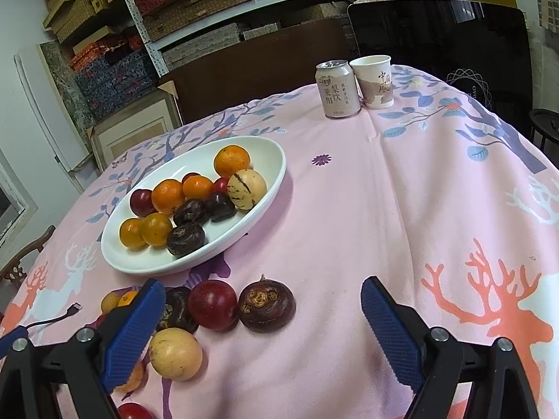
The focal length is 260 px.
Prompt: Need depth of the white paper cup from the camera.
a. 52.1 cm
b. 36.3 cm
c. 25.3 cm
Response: b

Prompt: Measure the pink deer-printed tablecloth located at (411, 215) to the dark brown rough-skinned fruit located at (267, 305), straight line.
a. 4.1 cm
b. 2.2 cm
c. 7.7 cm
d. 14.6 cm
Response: d

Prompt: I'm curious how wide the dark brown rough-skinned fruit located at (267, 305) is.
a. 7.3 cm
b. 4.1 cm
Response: b

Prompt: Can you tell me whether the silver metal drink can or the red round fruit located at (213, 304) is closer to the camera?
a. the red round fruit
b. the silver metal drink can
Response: a

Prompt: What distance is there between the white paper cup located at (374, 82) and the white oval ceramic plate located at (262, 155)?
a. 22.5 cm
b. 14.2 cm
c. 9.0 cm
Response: a

